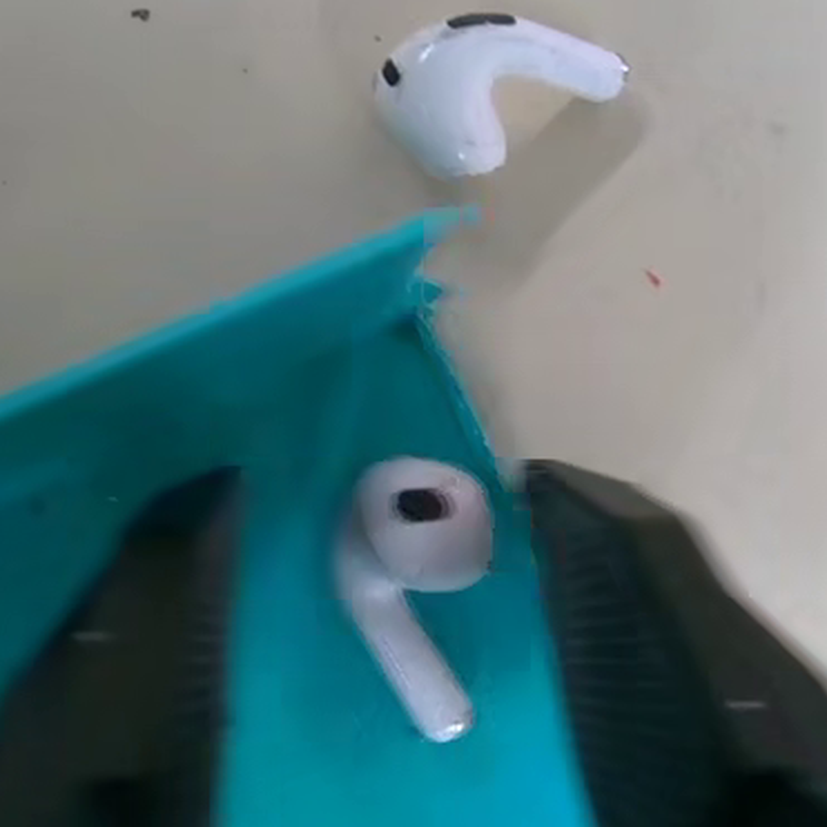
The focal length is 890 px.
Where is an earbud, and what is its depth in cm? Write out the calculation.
Position in the image: (433, 85)
Edge pixels: (397, 135), (567, 34)
Size in the image = sqrt((567 - 397)**2 + (135 - 34)**2) = 198 px
Actual size ~ 2.5 cm
Depth = focal length * actual size / size in the image = 890 * 2.5 / 198 = 11.2 cm
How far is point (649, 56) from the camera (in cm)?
12.1
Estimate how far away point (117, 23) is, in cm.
11.9
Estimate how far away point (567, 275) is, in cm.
11.7
